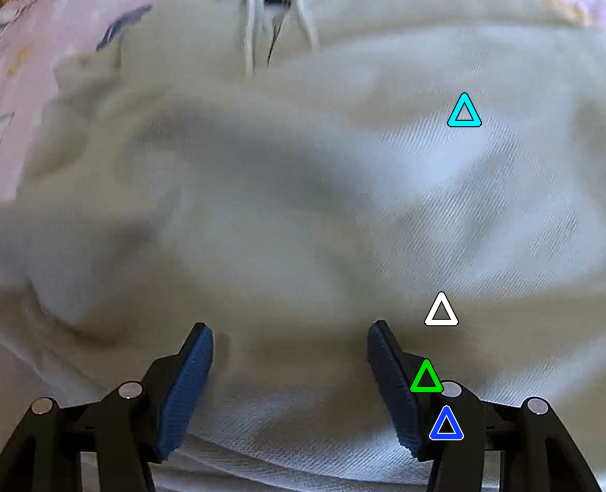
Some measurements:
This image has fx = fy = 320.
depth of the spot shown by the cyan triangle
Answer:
13.3 cm.
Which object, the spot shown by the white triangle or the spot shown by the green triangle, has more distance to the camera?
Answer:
The spot shown by the white triangle.
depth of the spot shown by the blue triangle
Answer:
6.7 cm.
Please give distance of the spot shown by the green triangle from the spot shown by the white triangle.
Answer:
4.0 cm.
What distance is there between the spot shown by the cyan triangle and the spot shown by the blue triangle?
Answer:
13.6 cm.
